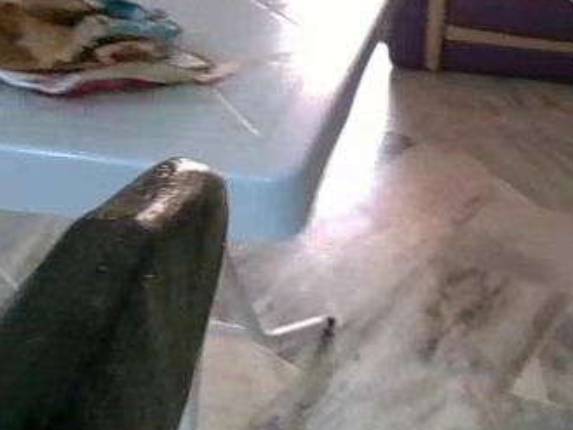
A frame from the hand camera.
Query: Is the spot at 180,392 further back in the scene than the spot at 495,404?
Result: No
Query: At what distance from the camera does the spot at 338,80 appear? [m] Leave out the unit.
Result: 0.465
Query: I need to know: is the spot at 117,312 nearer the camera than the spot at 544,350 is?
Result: Yes
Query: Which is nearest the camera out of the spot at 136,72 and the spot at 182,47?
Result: spot at 136,72
